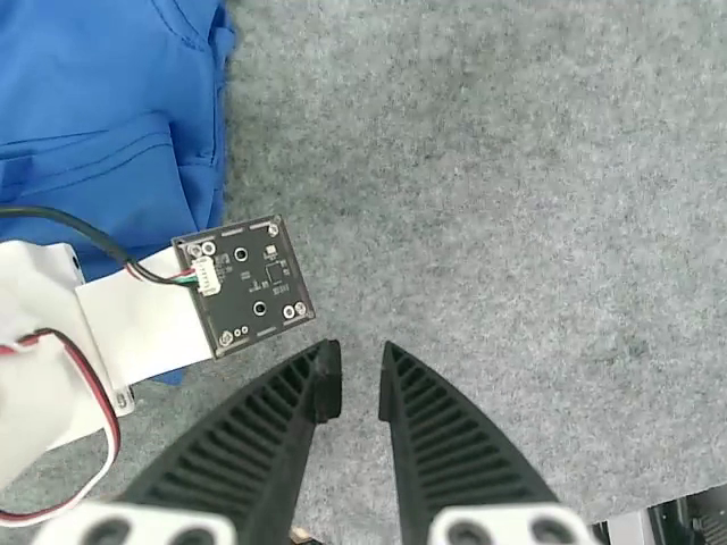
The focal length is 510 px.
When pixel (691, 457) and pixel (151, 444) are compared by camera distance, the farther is pixel (691, 457).
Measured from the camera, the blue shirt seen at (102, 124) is 24.3cm away.
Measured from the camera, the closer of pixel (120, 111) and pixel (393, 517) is pixel (120, 111).
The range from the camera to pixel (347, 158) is 27.0cm.
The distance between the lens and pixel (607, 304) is 30.6cm.
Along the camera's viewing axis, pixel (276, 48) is 25.9cm out.
